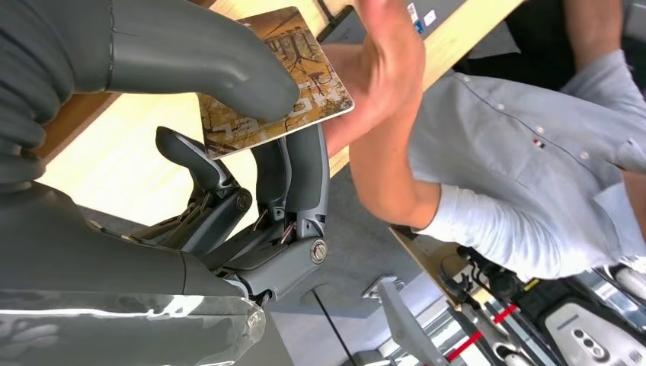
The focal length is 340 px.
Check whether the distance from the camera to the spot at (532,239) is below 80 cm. Yep.
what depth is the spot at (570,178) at 45.7 cm.
